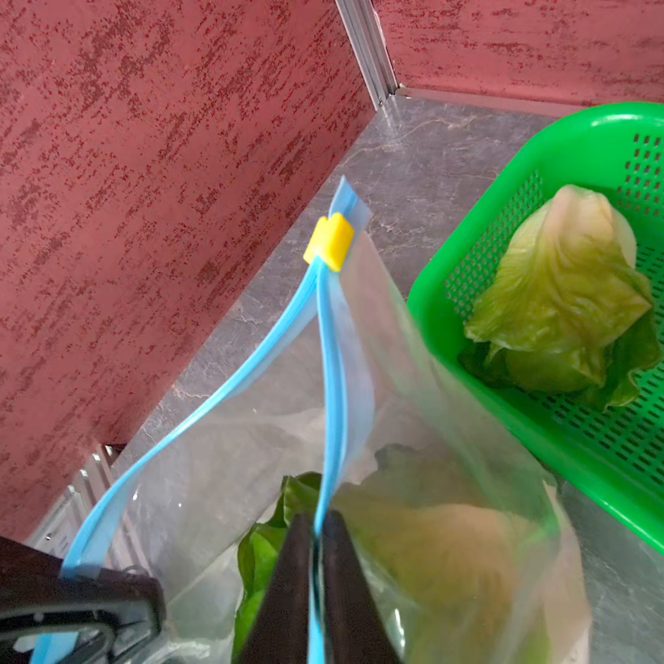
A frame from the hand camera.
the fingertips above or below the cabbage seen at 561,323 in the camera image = Below
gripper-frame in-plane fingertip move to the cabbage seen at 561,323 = Right 16.9 cm, down 2.4 cm
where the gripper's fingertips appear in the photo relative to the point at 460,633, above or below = Above
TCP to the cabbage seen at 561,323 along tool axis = 16.5 cm
